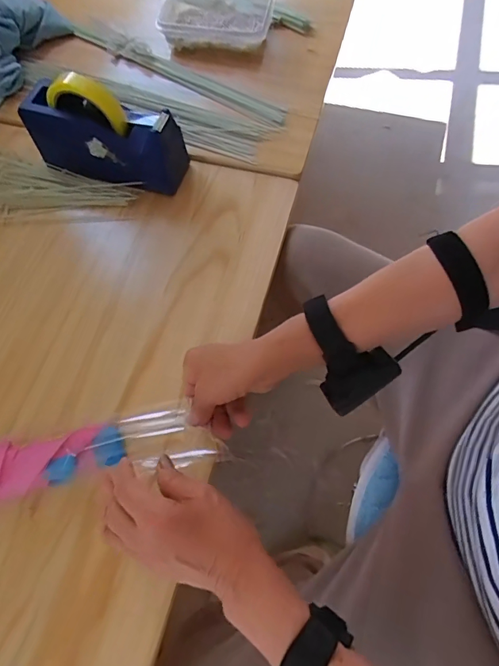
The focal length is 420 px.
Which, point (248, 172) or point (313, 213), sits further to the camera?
point (313, 213)

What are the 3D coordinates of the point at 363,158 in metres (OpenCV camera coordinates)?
(0.345, -0.530, 1.269)

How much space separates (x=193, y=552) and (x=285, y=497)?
2.052 ft

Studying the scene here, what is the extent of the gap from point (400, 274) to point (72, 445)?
1.212ft

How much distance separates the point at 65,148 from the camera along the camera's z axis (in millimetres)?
562

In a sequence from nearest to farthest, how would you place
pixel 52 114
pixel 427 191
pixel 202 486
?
pixel 202 486, pixel 52 114, pixel 427 191

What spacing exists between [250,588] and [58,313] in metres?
0.409

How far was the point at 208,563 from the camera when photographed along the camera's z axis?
31.9 centimetres

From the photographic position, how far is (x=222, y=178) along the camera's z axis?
60.3cm

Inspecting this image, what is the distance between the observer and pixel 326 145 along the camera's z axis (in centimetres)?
123.8

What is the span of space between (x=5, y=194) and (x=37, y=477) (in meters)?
0.396

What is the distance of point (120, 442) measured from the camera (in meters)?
0.443

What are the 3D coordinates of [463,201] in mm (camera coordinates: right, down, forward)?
(628, -388, 1229)

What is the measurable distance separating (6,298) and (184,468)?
331 mm

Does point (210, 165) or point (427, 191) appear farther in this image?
point (427, 191)

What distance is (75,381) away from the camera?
534 millimetres

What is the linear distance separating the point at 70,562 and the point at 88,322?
28.0 centimetres

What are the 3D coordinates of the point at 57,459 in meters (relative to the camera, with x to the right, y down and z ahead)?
(-0.200, 0.132, 0.434)

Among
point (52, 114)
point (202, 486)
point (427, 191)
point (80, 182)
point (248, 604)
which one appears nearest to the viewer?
point (248, 604)

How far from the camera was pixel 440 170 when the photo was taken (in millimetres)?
1212

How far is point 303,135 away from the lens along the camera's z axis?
2.046ft

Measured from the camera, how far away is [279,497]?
0.906 meters
